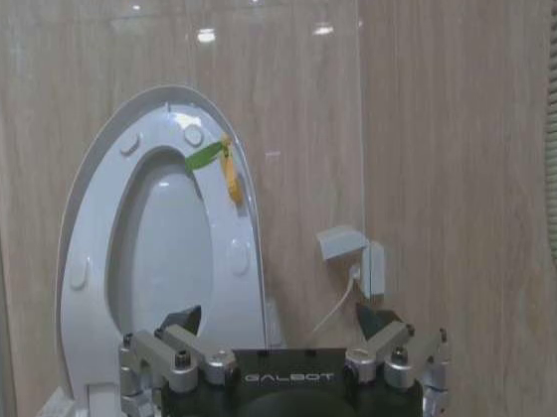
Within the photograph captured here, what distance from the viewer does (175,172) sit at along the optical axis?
65.5cm

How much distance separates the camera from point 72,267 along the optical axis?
564mm

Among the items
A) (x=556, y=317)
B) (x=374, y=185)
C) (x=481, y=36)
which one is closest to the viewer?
(x=556, y=317)

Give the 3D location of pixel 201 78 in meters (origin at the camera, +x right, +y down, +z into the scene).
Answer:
(-0.212, -0.267, 0.882)

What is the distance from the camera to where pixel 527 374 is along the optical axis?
0.357 meters

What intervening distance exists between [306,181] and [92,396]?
0.596 m

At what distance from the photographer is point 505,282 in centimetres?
38.6

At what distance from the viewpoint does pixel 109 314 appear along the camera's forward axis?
0.552m

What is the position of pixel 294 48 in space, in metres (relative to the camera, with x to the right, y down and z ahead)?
(0.043, -0.324, 0.874)

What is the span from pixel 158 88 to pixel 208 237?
0.859ft

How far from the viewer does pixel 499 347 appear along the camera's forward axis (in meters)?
0.400

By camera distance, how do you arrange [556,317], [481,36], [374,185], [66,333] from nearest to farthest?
[556,317] → [481,36] → [66,333] → [374,185]

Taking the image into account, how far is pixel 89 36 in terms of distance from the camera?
0.877 metres

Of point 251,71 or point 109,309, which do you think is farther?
point 251,71

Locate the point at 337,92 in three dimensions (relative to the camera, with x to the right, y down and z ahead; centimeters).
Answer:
(15.6, -23.2, 86.9)

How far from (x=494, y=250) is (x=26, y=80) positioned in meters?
1.128

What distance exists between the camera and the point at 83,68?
2.895 ft

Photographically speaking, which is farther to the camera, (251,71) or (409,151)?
(251,71)

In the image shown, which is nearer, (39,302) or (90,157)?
(90,157)

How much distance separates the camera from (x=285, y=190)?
0.869 meters

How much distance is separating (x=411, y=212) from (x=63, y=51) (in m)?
0.953

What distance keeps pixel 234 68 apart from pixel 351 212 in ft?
1.416

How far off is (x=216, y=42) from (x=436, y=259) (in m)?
0.680
